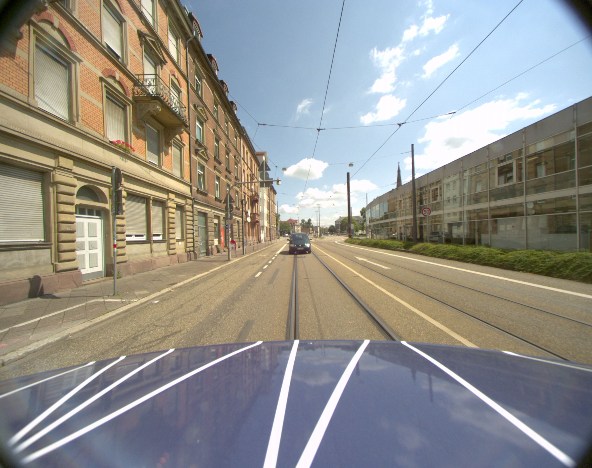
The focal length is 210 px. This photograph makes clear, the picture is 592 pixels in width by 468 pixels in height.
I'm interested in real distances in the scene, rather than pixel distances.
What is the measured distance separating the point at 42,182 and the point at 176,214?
21.5 ft

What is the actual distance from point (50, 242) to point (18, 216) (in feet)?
2.88

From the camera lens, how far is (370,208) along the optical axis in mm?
40130

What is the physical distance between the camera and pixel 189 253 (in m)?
13.2

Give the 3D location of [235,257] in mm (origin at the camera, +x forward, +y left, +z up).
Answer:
(15999, 4743, -1606)

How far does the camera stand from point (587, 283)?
18.7 feet

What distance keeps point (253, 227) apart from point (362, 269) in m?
26.6

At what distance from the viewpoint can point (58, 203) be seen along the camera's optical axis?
233 inches

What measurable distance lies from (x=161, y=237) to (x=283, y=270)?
679 cm

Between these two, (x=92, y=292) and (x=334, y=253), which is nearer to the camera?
(x=92, y=292)

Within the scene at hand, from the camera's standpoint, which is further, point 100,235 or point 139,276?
point 139,276

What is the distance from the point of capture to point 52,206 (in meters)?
5.86

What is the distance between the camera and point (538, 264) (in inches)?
279

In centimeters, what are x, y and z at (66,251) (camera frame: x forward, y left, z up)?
(610, 676, -44)

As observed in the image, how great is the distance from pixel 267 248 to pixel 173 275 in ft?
58.7

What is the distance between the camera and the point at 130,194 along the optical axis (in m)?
8.62

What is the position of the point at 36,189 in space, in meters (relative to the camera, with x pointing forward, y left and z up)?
(5.69, 7.14, 1.27)

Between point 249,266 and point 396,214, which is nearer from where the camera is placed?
point 249,266

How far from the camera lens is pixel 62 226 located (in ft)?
19.8

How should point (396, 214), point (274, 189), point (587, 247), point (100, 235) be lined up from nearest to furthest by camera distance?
point (100, 235), point (587, 247), point (396, 214), point (274, 189)

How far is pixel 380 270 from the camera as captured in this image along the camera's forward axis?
28.8ft

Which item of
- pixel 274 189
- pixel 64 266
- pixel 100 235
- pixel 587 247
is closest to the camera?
pixel 64 266

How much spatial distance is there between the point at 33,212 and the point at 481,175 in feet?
73.8
